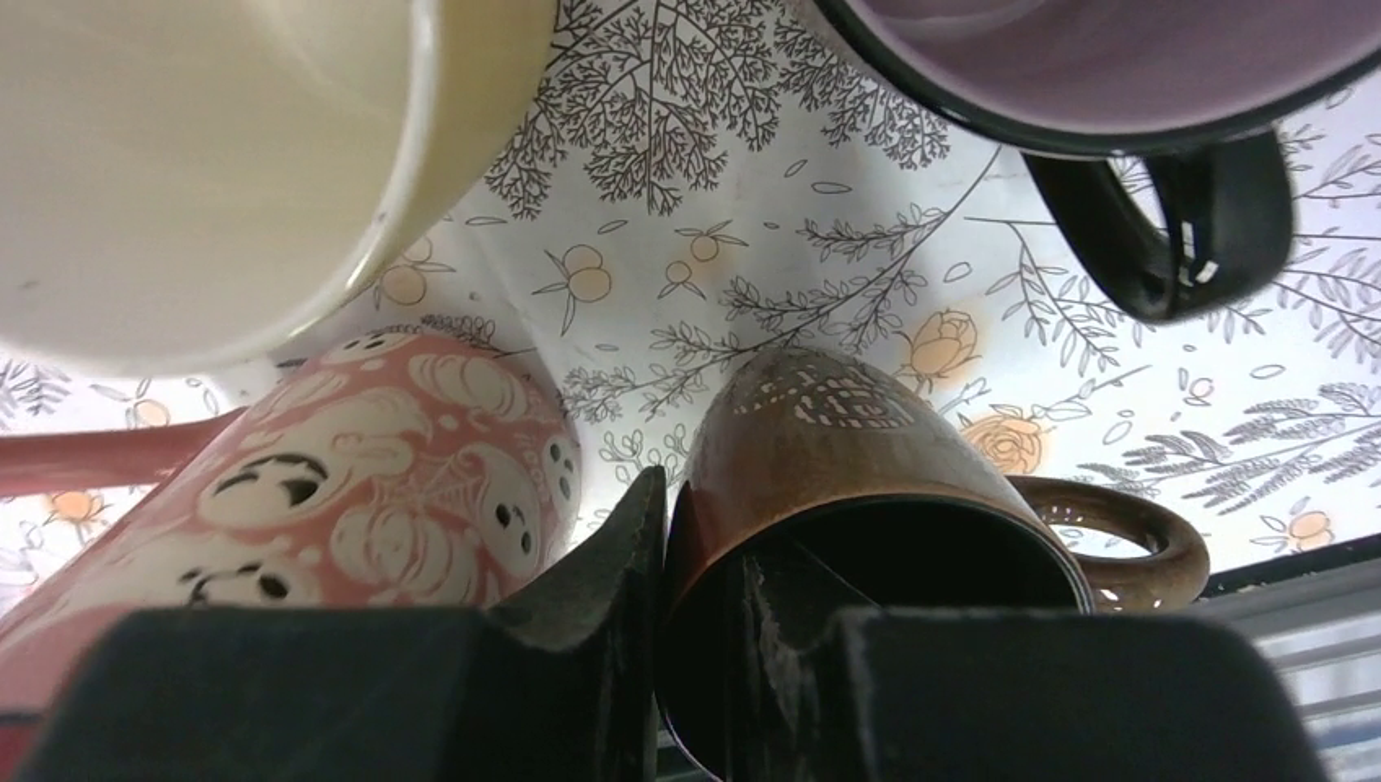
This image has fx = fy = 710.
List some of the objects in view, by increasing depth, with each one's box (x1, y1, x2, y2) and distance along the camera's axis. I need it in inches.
- black and purple mug: [793, 0, 1381, 323], 3.2 in
- pink mug: [0, 334, 580, 712], 5.3 in

